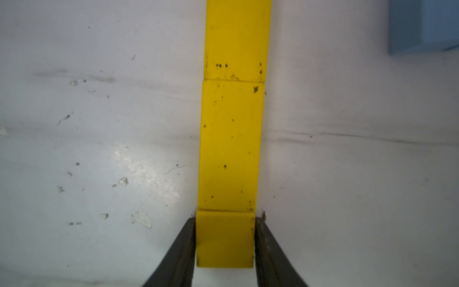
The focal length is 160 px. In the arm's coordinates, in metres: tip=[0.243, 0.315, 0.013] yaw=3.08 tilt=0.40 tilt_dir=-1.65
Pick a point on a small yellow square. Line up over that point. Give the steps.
Small yellow square: at (224, 240)
Where the gripper would land: (225, 229)
Gap right in the image ≈ -0.001 m
Gap up in the image ≈ 0.002 m
Image right, in the arm's axes = (cos(yaw), sin(yaw)) = (cos(3.08), sin(3.08)) = (-0.998, 0.062)
Image up, in the arm's axes = (-sin(yaw), cos(yaw)) = (-0.062, -0.998)
Move = gap right · image right + gap up · image up = -0.001 · (-0.998, 0.062) + 0.002 · (-0.062, -0.998) = (0.001, -0.002) m
New position = tip + move = (0.243, 0.315) + (0.001, -0.002) = (0.244, 0.313) m
Distance to move = √(0.001² + (-0.002)²) = 0.002 m
Lined up to begin with (within 0.02 m)? 0.002 < 0.02, so yes
